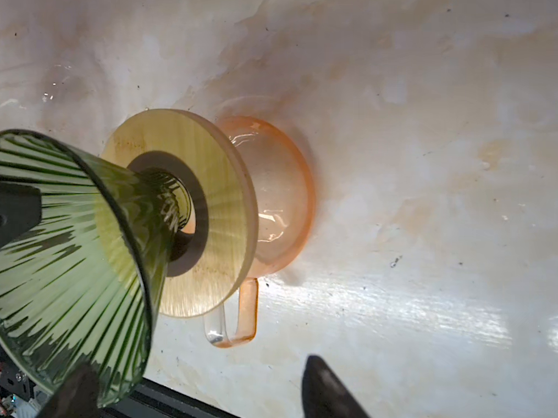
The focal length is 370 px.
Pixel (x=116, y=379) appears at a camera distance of five inches.
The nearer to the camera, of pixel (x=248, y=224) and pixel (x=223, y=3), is pixel (x=248, y=224).
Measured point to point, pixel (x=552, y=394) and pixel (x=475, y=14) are seven inches apart.
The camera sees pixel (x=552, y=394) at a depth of nine inches.
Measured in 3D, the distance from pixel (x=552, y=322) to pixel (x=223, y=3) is ten inches.
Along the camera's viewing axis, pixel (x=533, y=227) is eight inches out.
